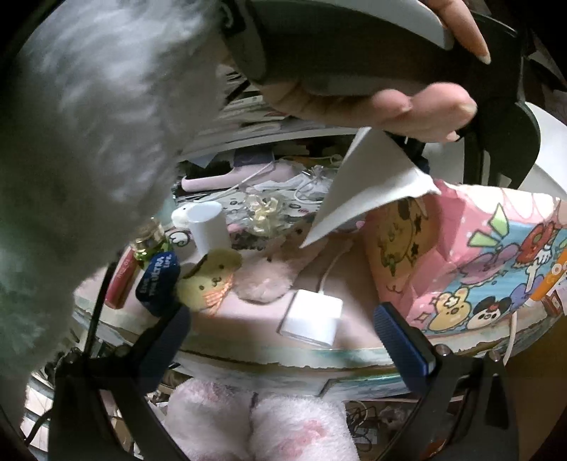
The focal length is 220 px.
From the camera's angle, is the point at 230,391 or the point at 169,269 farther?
the point at 230,391

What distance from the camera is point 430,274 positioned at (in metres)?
0.09

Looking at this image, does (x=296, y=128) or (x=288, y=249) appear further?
(x=296, y=128)

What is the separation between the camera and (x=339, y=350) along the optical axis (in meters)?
0.14

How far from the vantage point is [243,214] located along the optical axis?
292 millimetres

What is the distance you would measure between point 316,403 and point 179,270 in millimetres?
258

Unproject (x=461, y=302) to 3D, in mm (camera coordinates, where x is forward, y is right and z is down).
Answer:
(97, 111, 39)

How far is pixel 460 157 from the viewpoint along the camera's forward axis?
6.54 inches

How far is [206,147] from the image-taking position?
354 mm

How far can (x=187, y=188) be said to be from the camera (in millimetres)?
343

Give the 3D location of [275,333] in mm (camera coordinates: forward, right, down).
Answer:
(161, -6, 74)

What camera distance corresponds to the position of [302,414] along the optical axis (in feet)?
0.76

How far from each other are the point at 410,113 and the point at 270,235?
20.0cm

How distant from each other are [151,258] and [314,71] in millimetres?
225

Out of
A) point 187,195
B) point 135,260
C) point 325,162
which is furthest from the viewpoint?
point 325,162

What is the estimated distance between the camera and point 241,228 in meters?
0.27

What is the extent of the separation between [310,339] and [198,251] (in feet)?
0.53
